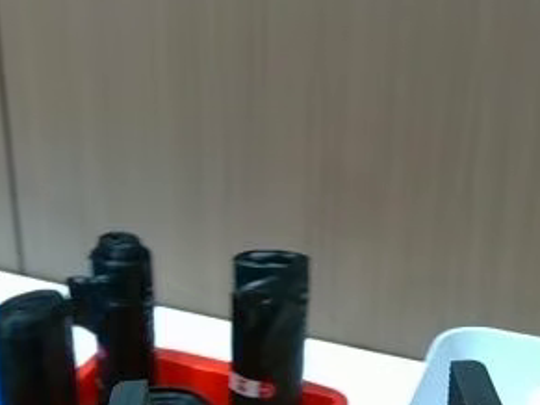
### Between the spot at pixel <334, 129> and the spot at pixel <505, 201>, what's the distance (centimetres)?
14.4

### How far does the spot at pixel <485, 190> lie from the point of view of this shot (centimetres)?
55.9

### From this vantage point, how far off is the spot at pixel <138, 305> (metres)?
0.456

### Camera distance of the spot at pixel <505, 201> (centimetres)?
55.6

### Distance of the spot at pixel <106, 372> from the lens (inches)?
18.5

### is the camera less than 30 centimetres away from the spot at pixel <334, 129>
no

